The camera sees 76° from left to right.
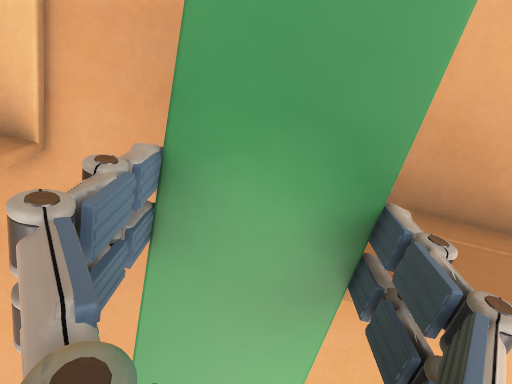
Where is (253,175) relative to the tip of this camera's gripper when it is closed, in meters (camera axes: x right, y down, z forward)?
(-0.004, -0.024, -0.008)

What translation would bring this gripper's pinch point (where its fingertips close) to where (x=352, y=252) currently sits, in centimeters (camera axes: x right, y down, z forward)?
(4.3, 1.1, 0.5)

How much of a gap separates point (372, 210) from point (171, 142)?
0.092 meters

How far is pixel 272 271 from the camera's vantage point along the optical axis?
6.25 inches

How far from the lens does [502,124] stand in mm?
273

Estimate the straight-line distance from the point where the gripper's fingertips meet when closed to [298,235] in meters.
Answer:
0.017

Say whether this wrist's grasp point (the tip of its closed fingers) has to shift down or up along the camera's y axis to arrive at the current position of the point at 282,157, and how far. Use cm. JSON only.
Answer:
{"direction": "up", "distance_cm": 3.2}

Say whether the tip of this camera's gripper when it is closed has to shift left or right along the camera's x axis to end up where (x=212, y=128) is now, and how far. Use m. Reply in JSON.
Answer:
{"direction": "left", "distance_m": 0.020}

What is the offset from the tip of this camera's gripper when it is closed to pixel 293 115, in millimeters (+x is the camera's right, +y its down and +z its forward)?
(12, -47, -18)

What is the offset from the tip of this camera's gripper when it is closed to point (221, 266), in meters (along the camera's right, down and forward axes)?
(-0.020, 0.019, 0.011)

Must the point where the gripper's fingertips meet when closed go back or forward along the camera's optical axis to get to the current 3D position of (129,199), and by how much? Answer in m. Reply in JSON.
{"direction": "back", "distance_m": 0.036}

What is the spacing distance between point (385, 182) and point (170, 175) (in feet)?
0.303

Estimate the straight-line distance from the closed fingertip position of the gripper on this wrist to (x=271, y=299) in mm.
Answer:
42

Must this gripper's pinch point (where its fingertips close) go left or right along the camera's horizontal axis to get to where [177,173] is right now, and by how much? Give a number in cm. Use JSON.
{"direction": "left", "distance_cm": 3.7}

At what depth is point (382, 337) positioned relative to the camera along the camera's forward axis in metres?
0.123

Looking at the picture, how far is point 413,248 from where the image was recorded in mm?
118

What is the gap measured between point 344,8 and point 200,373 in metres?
0.195

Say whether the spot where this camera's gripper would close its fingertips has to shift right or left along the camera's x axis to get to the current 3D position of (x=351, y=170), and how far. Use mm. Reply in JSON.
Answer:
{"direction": "right", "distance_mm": 38}

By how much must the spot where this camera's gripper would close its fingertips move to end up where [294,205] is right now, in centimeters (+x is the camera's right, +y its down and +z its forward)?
(1.4, -1.1, -0.3)

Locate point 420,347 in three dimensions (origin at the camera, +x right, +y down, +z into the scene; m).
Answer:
(0.057, 0.054, 0.113)
